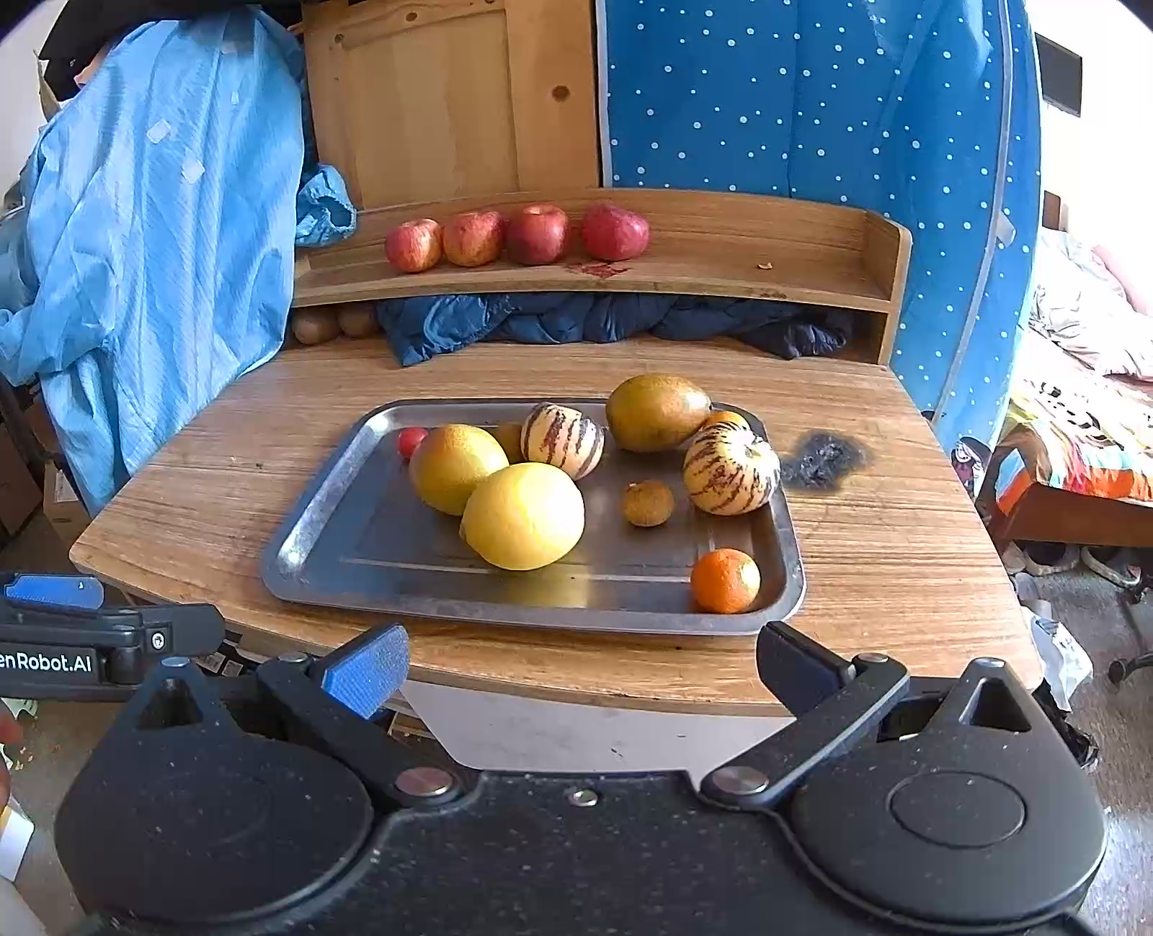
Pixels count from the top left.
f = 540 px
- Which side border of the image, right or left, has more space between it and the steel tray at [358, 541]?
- Right.
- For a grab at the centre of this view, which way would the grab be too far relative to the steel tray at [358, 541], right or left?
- Right.
